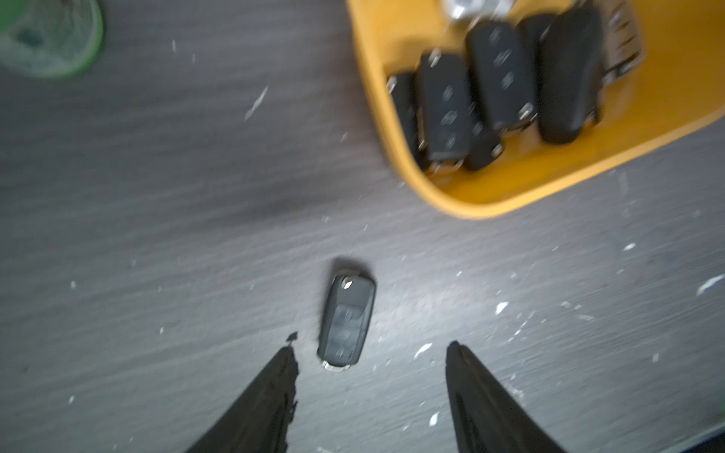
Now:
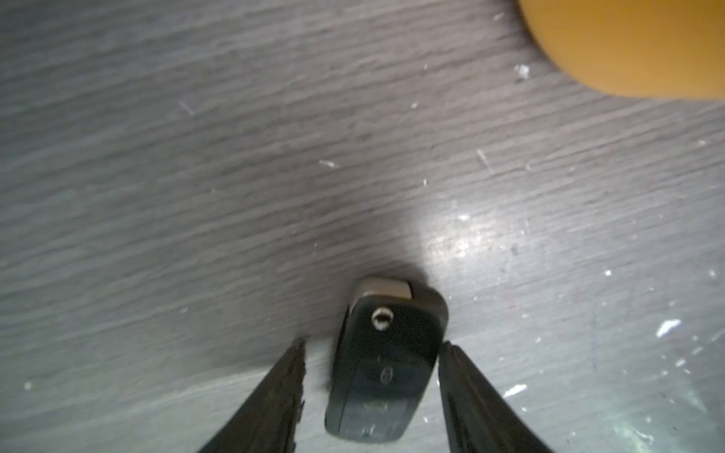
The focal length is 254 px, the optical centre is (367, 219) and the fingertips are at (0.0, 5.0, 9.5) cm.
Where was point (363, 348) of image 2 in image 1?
[338, 300]
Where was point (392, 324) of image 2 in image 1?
[351, 286]
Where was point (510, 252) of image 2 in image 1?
[407, 261]
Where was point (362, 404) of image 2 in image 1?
[337, 333]
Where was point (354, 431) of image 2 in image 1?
[331, 354]
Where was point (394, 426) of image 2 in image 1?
[353, 350]
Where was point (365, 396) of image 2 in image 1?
[338, 327]
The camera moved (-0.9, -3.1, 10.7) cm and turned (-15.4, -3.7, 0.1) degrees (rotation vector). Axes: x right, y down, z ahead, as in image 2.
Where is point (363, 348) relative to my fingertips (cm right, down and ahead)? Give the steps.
Same point in image 1: (338, 300)
Lens distortion: small
Corrected for the turn = (338, 300) rotated by (15.4, 3.7, -0.1) degrees = (356, 229)
Disparity in y = 229 - 348 = -119 px
Pixels from centre = 229 - 219 = 10 px
Depth = (focal length * move down - pixels from centre * move ahead) / disparity = (254 * (-3.1) - 10 * 10.7) / (-119) = (-787.4 - 107) / (-119) = -894.4 / (-119) = 7.5 cm
Right of the camera ~ -0.1 cm
Down from the camera ~ 3.6 cm
From the fingertips = (right, down, depth) - fingertips = (-0.1, 3.6, 7.5) - (0.0, 5.0, 9.5) = (-0.1, -1.4, -2.0) cm
Between the fingers? no
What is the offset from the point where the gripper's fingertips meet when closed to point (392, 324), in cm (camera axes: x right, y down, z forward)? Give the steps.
Same point in image 1: (351, 286)
Lens distortion: small
Corrected for the turn = (351, 286) rotated by (15.4, 3.7, -0.1) degrees = (368, 216)
Disparity in y = 216 - 324 = -108 px
Pixels from centre = 216 - 219 = -3 px
Depth = (focal length * move down - pixels from centre * move ahead) / disparity = (254 * (-3.1) - (-3) * 10.7) / (-108) = (-787.4 - (-32.1)) / (-108) = -755.3 / (-108) = 7.0 cm
Right of the camera ~ 0.7 cm
Down from the camera ~ 2.7 cm
From the fingertips = (right, down, depth) - fingertips = (0.7, 2.7, 7.0) - (0.0, 5.0, 9.5) = (0.7, -2.3, -2.5) cm
Between the fingers? no
